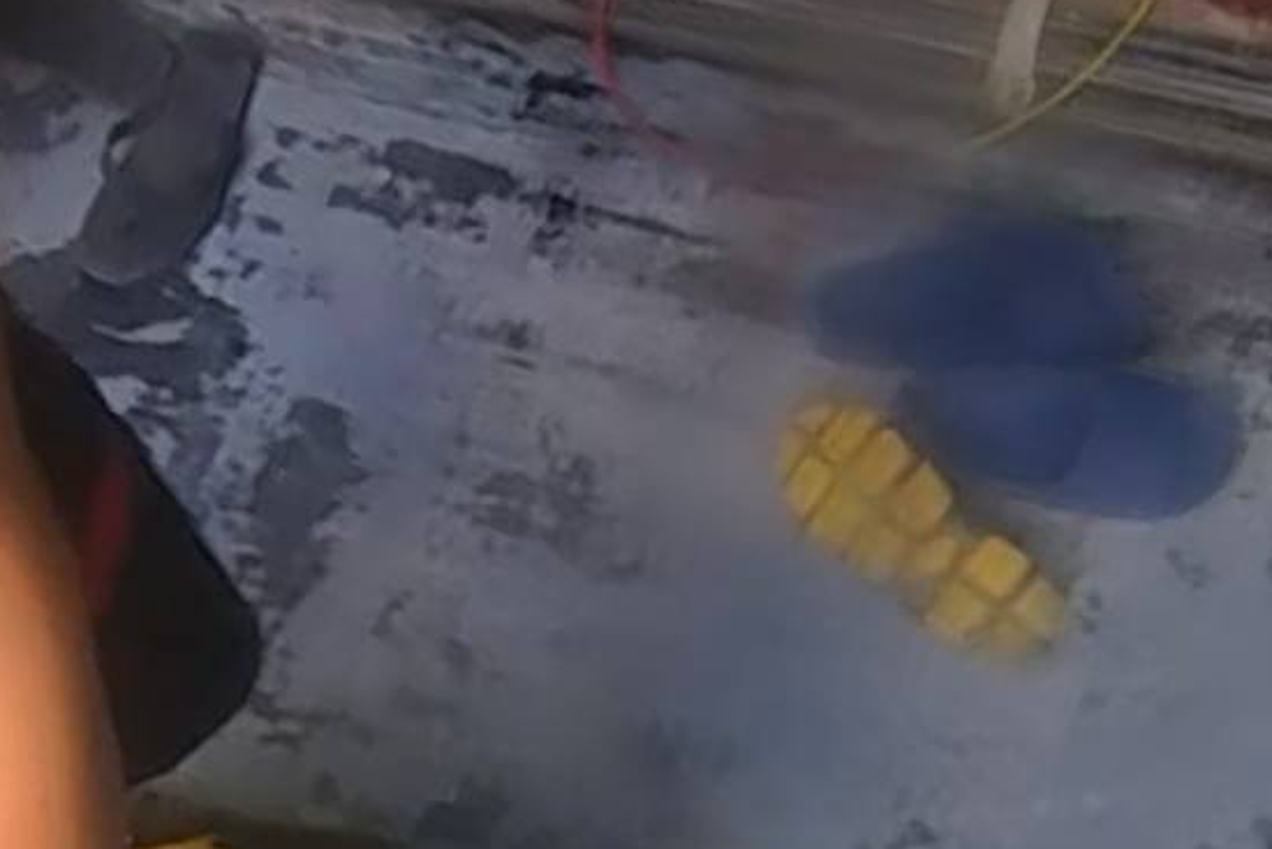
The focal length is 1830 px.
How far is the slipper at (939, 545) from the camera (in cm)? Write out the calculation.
Edges: (793, 415), (1038, 653)
Physical size parallel to the image plane ≈ 28.0 cm
Size in pixels = √((1038 - 793)² + (653 - 415)²) = 342 px
Distance from the camera = focal length · physical size / size in pixels = 1830 · 28.0 / 342 = 149.8 cm
